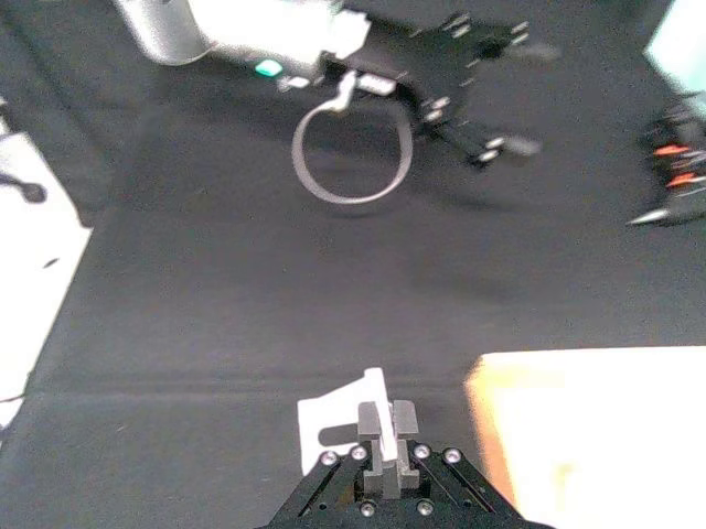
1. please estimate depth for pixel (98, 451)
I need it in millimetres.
237
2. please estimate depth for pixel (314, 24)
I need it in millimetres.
264
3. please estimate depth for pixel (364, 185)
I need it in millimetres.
371
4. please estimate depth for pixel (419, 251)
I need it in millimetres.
335
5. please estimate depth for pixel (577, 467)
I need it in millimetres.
250
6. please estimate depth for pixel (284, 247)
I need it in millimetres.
328
